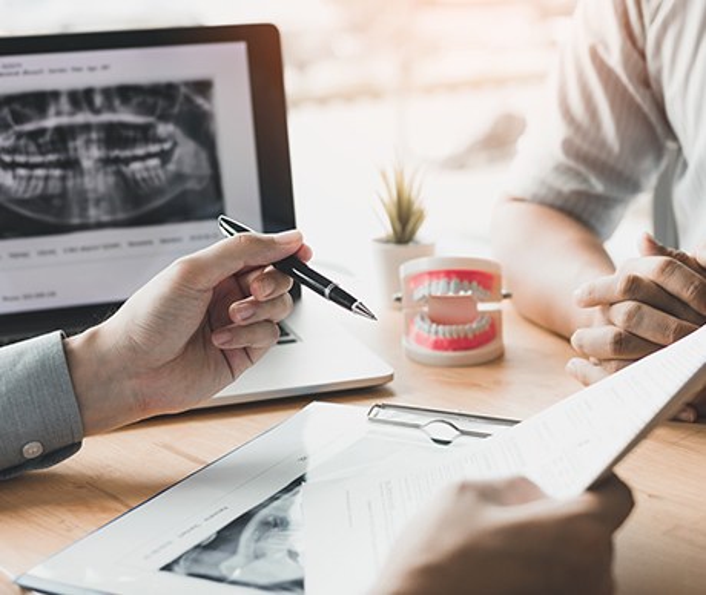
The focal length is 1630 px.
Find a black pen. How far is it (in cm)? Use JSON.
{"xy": [304, 275], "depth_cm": 107.3}
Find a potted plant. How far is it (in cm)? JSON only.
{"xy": [399, 229], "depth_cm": 134.4}
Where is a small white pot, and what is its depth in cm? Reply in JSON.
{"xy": [392, 266], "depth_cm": 133.2}
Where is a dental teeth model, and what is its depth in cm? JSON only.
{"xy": [451, 310], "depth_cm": 120.3}
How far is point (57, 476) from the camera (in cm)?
104.9
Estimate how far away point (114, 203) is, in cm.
129.6
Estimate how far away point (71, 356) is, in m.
1.069
